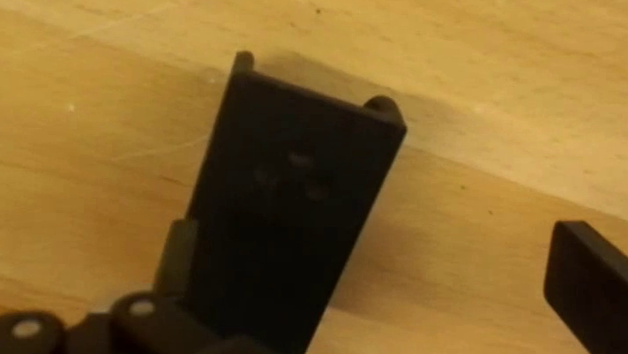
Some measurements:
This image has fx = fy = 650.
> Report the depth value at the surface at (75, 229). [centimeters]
~22.2 cm.
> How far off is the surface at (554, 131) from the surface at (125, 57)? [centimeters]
~13.5 cm.
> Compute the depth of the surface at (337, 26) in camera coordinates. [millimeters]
~190 mm.
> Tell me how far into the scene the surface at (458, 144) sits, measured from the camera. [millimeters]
~210 mm.
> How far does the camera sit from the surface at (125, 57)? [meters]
~0.193 m.
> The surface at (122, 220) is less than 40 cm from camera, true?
Yes.
